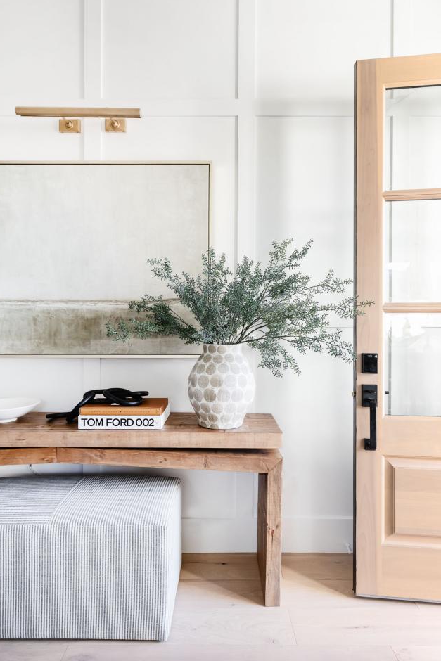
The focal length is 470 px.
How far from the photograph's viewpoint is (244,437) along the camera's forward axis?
6.12 feet

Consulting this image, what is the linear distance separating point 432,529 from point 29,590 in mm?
1573

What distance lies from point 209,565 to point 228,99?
224 cm

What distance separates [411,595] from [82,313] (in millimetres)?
1912

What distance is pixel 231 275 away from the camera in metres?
2.31

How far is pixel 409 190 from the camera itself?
1.98 metres

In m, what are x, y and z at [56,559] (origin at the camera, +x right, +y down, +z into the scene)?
(-0.58, 0.82, 1.66)

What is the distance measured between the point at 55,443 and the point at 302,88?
1.98 metres

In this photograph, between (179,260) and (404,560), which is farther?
(179,260)

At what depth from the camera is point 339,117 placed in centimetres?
232

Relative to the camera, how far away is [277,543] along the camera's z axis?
1838 mm

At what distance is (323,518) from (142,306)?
1.36 metres

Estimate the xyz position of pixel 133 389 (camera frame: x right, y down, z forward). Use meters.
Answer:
(-0.43, 0.30, 2.34)

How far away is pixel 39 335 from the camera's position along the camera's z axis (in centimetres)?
230

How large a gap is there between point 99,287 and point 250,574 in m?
1.52

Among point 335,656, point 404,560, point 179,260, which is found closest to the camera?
point 335,656

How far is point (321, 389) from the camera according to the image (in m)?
2.31

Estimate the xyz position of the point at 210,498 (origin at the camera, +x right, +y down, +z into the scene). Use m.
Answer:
(-0.05, 0.83, 2.31)

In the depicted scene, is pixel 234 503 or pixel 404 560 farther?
pixel 234 503

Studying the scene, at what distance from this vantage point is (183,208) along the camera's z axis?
229 cm

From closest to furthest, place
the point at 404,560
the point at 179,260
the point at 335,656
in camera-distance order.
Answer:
the point at 335,656 → the point at 404,560 → the point at 179,260

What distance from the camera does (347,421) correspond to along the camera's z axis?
7.55 ft
